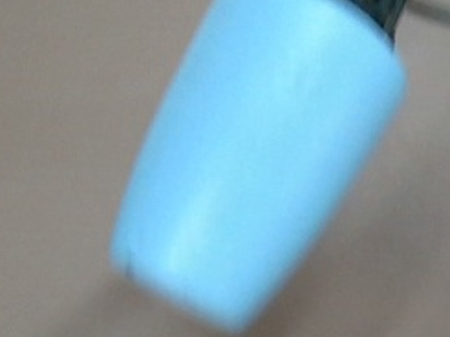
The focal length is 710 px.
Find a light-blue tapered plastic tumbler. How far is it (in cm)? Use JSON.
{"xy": [282, 99], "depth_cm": 29.2}
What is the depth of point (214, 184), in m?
0.294
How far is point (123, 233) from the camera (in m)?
0.315
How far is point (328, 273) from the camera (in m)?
0.681
